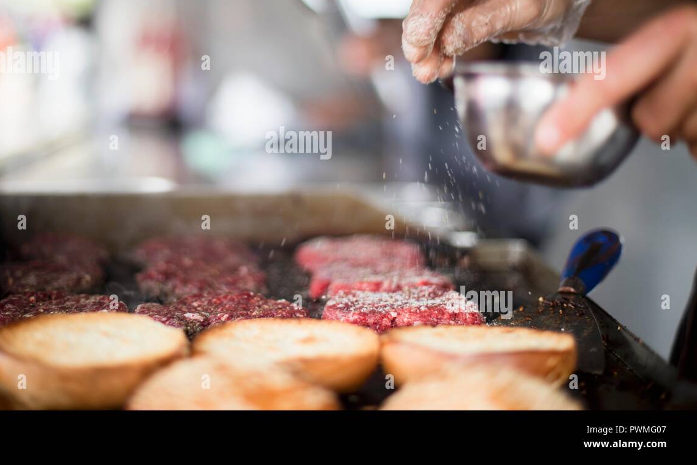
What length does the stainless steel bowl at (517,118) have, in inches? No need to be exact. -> 5 inches.
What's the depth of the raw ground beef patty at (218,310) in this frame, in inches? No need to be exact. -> 24 inches from the camera.
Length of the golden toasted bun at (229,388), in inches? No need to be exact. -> About 4 inches, I think.
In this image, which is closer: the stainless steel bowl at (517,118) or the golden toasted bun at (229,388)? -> I'd say the golden toasted bun.
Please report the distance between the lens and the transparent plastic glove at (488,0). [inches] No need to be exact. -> The camera is 26 inches from the transparent plastic glove at (488,0).
